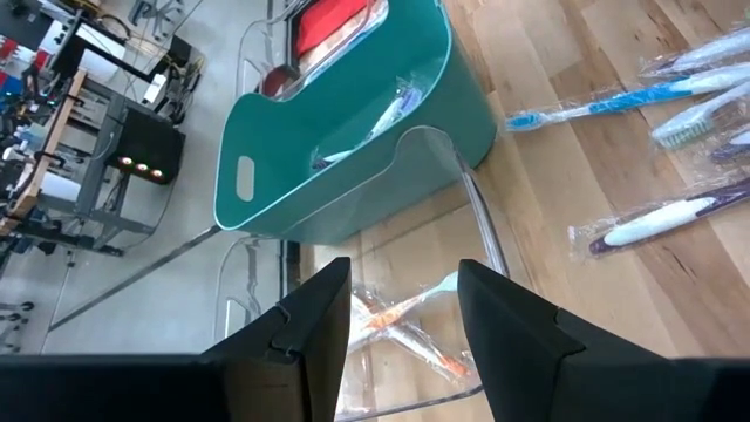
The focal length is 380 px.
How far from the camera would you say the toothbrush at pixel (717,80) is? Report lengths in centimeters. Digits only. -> 24.4
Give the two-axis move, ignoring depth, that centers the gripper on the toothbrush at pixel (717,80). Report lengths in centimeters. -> 21.1 right, 5.4 up
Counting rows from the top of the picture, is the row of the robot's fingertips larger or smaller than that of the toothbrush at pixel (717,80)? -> larger
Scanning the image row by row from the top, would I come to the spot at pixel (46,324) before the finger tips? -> no
